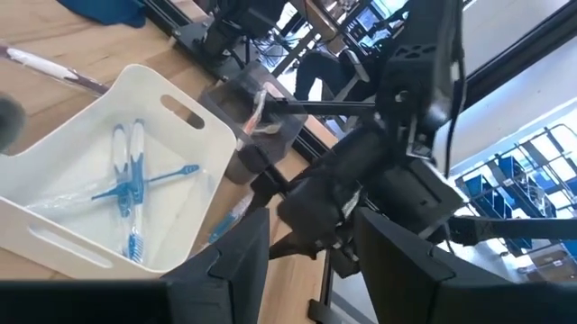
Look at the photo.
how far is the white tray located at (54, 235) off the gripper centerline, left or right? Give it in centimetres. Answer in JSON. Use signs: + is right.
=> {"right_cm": -16.2}
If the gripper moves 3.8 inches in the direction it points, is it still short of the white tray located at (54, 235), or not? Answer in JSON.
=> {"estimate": false}
